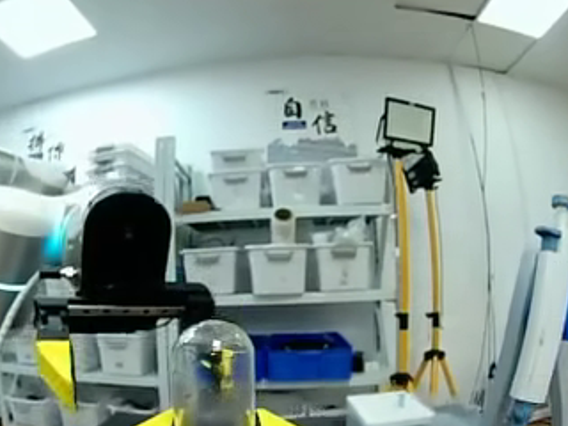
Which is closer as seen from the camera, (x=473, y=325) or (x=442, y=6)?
(x=442, y=6)

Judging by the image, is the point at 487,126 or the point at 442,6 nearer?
the point at 442,6

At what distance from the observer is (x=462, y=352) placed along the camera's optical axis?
86.77 inches

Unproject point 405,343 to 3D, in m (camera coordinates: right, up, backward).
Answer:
(0.589, -0.582, -1.622)

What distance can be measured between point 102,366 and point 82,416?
32.3 centimetres

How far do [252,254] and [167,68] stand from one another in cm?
172.8

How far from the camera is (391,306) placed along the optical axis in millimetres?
2232

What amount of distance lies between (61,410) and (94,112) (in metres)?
2.136

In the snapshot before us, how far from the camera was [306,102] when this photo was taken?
8.364 ft

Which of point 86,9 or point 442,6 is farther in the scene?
point 442,6

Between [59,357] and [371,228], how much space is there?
214.4 cm

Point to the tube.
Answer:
(213,368)

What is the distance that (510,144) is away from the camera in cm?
252.8

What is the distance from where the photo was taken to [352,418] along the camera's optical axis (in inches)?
18.97

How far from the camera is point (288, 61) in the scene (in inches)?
103.21

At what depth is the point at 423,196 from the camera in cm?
238.2

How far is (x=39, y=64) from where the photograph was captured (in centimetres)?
218.1

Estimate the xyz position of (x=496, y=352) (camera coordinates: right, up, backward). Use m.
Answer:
(1.538, -0.879, -2.204)
